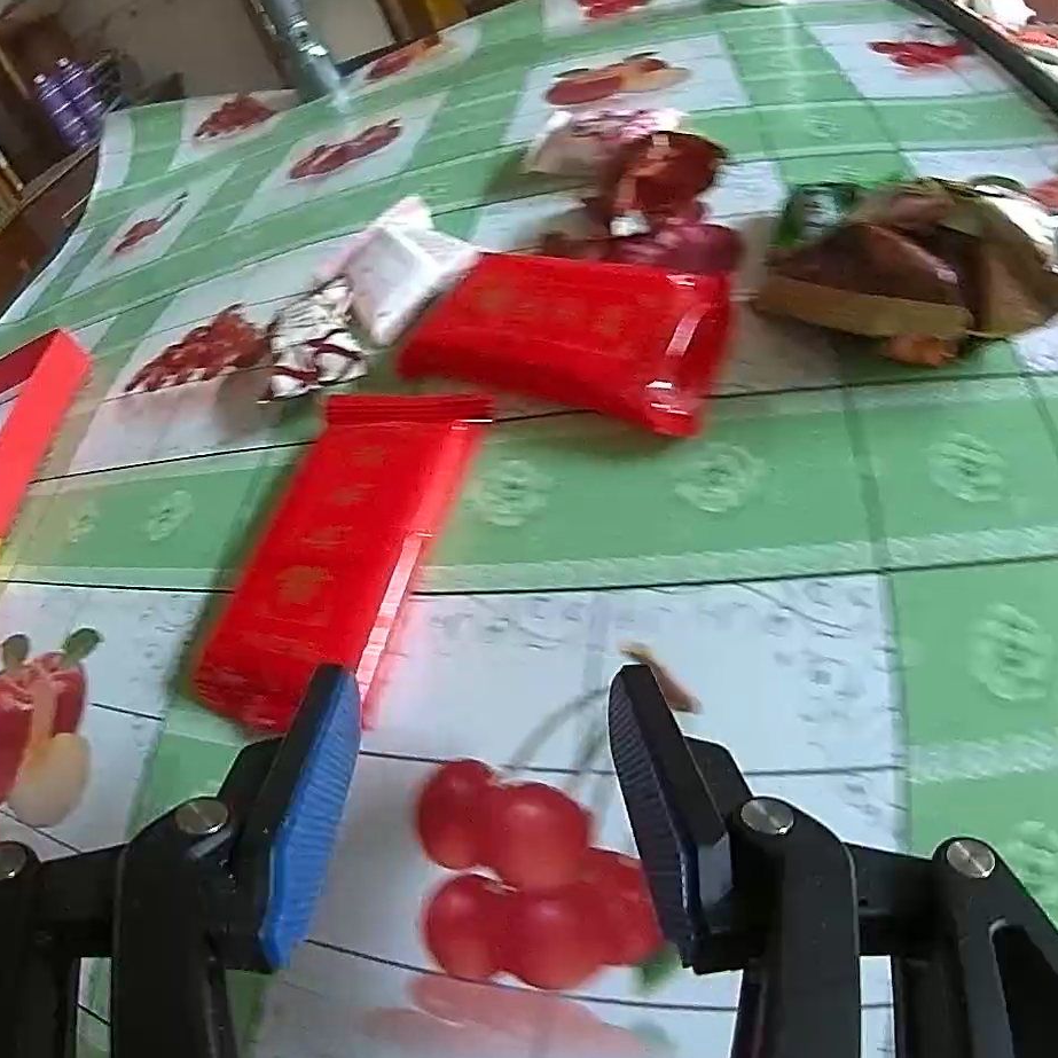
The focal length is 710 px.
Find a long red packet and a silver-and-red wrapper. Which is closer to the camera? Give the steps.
Long red packet: at (338, 561), depth ≈ 18.5 cm
Silver-and-red wrapper: at (315, 343), depth ≈ 24.6 cm
Depths: 18.5 < 24.6
Answer: long red packet
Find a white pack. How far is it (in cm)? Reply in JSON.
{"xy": [407, 268], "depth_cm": 26.6}
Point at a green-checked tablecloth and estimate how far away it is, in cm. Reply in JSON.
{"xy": [1009, 526], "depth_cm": 13.6}
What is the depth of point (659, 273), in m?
0.21
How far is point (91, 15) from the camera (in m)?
1.33
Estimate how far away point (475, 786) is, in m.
0.15
